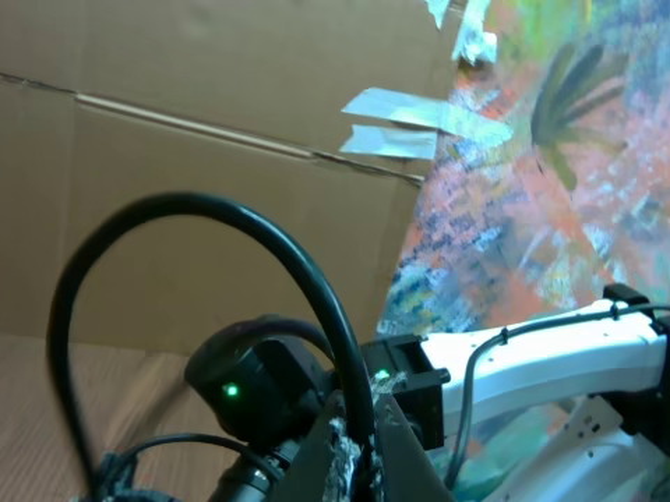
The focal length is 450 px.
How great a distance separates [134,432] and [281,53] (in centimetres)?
63.1

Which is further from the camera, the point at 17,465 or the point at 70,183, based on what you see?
the point at 70,183

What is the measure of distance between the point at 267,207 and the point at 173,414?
1.240 ft

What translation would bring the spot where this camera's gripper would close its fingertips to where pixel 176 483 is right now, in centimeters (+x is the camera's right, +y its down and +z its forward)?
(-21.8, 27.8, 52.7)

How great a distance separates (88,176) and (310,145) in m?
0.37

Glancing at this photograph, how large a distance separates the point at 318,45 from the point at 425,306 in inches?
21.64

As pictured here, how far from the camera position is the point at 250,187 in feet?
2.68

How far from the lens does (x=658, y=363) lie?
0.33m

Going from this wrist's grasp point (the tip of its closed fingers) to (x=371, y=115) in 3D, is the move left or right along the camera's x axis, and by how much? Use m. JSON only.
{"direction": "right", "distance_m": 0.061}

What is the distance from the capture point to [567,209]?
945mm

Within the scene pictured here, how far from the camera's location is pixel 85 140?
75.5 cm

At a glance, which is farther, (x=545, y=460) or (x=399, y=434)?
(x=545, y=460)

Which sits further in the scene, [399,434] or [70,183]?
[70,183]

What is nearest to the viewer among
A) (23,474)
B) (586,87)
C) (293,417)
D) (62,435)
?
(293,417)

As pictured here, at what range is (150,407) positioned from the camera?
746 mm

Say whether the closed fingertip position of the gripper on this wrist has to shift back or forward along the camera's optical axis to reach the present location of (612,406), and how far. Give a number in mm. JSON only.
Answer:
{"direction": "forward", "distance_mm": 280}

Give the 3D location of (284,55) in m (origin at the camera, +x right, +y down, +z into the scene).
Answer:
(-0.082, -0.322, 0.753)

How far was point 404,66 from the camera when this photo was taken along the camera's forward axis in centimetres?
78.8

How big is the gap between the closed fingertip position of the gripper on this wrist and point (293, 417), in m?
0.23

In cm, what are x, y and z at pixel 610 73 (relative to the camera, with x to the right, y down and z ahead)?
(55.0, -35.5, 85.9)

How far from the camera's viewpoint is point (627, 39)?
0.84 m

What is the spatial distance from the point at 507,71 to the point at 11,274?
0.95 m

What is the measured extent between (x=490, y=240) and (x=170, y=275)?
63.6 cm

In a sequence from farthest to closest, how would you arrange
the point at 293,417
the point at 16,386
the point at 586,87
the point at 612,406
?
1. the point at 586,87
2. the point at 16,386
3. the point at 612,406
4. the point at 293,417

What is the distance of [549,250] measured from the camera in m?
0.97

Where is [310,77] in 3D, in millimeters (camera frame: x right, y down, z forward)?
(-40, -293, 771)

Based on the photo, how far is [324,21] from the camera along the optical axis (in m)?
0.74
